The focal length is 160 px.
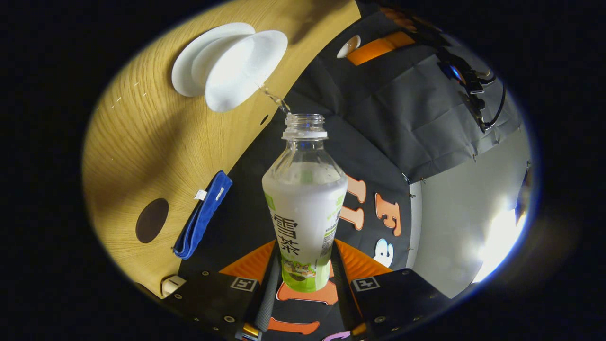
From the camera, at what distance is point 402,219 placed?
0.94 meters

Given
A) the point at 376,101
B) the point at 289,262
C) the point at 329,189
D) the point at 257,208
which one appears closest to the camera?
the point at 329,189

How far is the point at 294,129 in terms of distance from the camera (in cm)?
8.6

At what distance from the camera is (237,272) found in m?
0.08

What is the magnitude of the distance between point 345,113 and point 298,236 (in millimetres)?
935

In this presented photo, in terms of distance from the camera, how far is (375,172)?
0.92m

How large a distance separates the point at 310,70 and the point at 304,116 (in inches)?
34.19

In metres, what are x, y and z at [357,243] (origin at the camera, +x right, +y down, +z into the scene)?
(0.253, 0.372, 0.636)

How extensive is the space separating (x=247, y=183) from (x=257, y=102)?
33.2 centimetres

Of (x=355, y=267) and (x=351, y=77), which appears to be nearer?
(x=355, y=267)

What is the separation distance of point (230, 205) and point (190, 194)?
241 millimetres

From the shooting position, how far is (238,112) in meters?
0.28

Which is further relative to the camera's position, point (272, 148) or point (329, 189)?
point (272, 148)

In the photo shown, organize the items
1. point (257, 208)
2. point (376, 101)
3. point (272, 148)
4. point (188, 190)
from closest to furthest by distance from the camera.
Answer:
point (188, 190), point (257, 208), point (272, 148), point (376, 101)

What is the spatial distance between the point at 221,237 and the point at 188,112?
465 millimetres

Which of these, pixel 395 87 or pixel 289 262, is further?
pixel 395 87

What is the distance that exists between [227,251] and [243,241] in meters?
0.07

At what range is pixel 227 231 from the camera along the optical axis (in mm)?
440

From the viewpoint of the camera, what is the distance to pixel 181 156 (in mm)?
160

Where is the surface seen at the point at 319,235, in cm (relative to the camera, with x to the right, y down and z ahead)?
(0.9, 4.4, 9.0)

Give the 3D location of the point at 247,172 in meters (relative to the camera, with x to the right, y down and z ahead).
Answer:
(-0.216, -0.009, 0.558)

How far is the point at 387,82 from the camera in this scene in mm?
706

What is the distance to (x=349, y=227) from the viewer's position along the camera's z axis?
0.65 meters
